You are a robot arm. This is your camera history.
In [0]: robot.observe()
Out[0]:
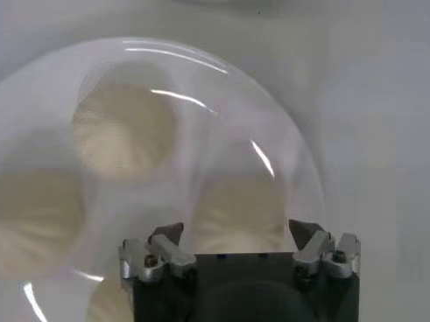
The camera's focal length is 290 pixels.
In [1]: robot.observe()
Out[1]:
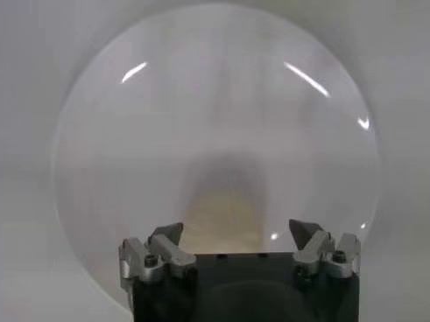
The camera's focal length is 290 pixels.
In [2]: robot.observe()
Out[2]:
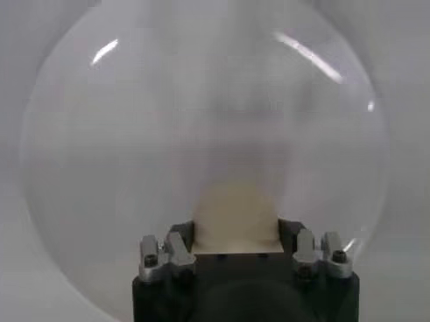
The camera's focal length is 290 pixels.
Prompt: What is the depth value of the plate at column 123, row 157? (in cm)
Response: 27.0 cm

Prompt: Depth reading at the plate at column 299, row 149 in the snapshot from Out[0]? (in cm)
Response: 25.5 cm

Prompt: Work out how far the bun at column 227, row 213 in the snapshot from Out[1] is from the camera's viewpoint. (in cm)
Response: 29.5 cm

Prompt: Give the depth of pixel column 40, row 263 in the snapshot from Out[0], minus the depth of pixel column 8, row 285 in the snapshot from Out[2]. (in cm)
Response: -5.0 cm

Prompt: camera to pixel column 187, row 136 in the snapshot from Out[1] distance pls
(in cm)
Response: 30.2 cm

